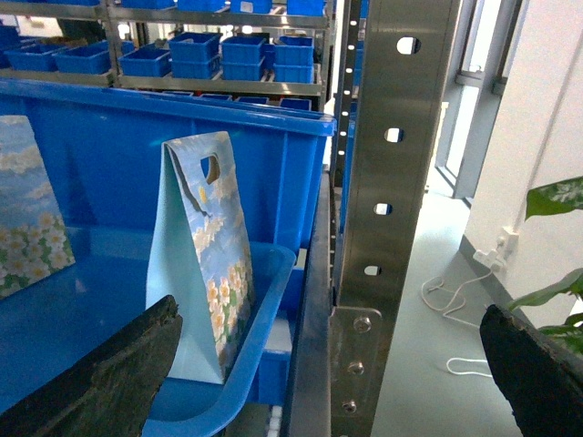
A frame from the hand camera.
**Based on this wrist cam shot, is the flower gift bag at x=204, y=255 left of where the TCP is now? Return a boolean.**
True

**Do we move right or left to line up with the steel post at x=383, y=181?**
Right.

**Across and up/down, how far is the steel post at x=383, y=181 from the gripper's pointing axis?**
Right by 4.3cm and down by 2.2cm.

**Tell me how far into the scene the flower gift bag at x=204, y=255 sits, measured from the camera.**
About 22.9cm.

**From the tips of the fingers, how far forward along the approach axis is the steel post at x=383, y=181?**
About 14.2cm.

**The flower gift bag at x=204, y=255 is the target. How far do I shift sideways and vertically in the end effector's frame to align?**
Left by 7.1cm and down by 6.0cm.

